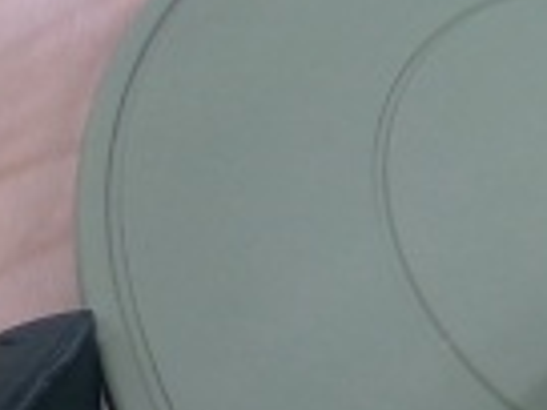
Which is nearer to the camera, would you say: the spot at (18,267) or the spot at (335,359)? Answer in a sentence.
For the spot at (18,267) versus the spot at (335,359), closer to the camera is the spot at (335,359).
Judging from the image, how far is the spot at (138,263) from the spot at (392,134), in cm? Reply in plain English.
Straight-line distance, the spot at (138,263) to the spot at (392,134): 3.6 cm.
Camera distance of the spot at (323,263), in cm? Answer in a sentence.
The camera depth at the spot at (323,263) is 10.0 cm.
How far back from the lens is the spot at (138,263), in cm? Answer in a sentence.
The camera depth at the spot at (138,263) is 9.9 cm.
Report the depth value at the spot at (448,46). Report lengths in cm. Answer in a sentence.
Looking through the camera, the spot at (448,46) is about 12.4 cm away.
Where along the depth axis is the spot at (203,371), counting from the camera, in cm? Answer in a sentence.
The distance from the camera to the spot at (203,371) comes out to 9.3 cm.
